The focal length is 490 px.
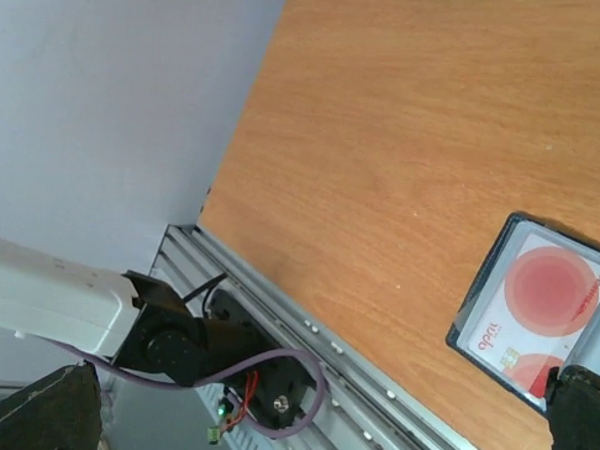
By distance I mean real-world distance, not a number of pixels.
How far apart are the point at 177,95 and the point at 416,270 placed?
1.563 feet

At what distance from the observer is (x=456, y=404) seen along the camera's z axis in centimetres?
32.7

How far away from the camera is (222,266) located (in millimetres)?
620

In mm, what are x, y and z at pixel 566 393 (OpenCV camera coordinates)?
(48, 30, 85)

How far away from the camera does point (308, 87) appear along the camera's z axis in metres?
0.57

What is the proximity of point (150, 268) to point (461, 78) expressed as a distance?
56.8 centimetres

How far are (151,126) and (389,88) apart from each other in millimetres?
386

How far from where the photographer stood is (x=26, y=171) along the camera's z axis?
0.64 metres

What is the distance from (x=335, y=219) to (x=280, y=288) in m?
0.10

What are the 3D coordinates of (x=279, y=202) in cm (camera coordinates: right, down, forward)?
(-2.3, -2.6, 55.4)

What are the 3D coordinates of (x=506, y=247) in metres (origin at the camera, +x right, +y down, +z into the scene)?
(0.136, 0.015, 0.313)

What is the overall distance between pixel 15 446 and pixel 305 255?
0.42 metres

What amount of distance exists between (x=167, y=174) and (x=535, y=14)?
544 millimetres

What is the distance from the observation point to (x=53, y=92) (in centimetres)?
62.6

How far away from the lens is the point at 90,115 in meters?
0.66

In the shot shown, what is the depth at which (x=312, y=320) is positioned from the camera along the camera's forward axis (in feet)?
1.51

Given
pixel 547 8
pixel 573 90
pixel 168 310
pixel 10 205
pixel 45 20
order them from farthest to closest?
pixel 10 205 > pixel 45 20 > pixel 168 310 > pixel 547 8 > pixel 573 90

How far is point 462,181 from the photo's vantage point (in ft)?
1.21

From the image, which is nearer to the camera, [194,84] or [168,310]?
[168,310]

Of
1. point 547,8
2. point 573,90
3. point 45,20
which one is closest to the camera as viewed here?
point 573,90

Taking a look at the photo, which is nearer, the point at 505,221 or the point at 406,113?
the point at 505,221

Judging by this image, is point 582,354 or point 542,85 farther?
point 542,85

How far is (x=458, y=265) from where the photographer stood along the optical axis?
0.35 metres
